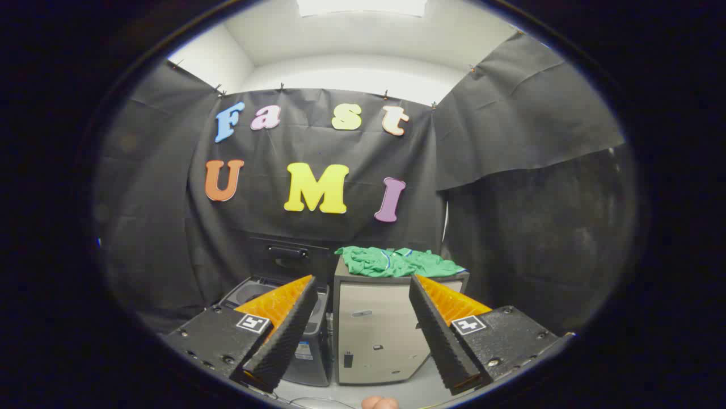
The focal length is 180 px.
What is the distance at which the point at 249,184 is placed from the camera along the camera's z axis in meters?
0.957

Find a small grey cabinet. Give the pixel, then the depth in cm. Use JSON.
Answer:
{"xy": [377, 332], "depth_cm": 41.4}

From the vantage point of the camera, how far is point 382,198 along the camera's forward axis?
1072 mm

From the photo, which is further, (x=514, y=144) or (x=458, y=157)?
(x=458, y=157)

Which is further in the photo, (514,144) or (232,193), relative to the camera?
(232,193)

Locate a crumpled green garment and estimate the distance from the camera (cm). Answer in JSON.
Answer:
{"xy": [396, 261], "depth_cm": 53.9}

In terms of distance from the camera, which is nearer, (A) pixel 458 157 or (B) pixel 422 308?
(B) pixel 422 308

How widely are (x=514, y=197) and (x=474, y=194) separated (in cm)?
27.2

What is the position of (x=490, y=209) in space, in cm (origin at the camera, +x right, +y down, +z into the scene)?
(59.5, 1.7, 74.6)

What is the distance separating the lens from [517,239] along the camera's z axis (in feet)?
1.855

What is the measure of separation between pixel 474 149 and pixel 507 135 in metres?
0.231

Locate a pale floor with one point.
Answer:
[363, 392]

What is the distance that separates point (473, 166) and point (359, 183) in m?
0.639

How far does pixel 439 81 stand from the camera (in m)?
1.203

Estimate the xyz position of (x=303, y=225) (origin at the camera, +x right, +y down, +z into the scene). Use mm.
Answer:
(-369, 124, 998)

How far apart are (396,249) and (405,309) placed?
666 millimetres

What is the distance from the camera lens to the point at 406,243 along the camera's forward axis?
3.580 feet

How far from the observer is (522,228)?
54.8cm

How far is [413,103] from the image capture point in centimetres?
116.0

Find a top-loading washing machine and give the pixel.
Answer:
(308,344)

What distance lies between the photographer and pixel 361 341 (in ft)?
1.338
